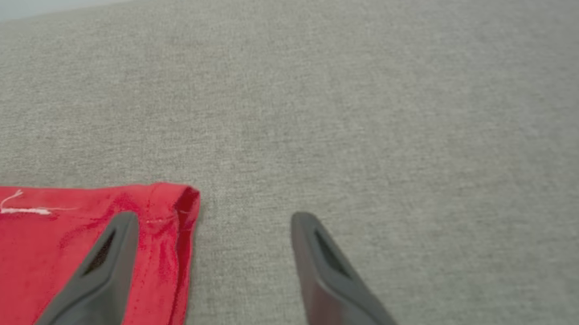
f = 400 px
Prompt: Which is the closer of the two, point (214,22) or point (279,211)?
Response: Point (279,211)

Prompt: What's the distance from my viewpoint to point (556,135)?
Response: Roughly 208 millimeters

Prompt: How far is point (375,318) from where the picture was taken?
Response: Roughly 78 millimeters

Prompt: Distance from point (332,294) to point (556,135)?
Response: Roughly 172 millimeters

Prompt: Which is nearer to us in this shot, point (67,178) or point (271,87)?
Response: Point (67,178)

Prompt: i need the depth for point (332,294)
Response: Roughly 83 millimeters

